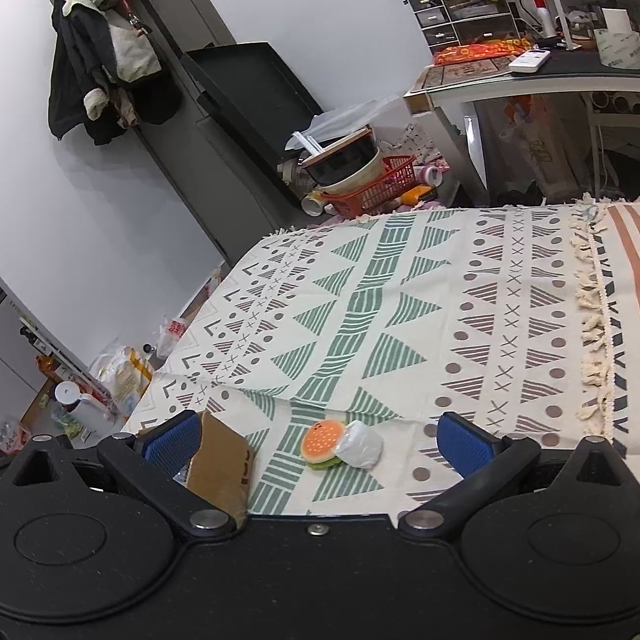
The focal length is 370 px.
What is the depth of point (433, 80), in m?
0.504
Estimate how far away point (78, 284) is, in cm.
129.0
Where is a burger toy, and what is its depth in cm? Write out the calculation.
Position in the image: (325, 443)
Edges: (320, 469), (324, 420)
Apparent size = √((324 − 320)² + (469 − 420)²) = 49 px
True size ≈ 5.4 cm
Depth = focal length × true size ÷ apparent size = 370 × 5.4 ÷ 49 = 40.8 cm
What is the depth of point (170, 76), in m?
1.092
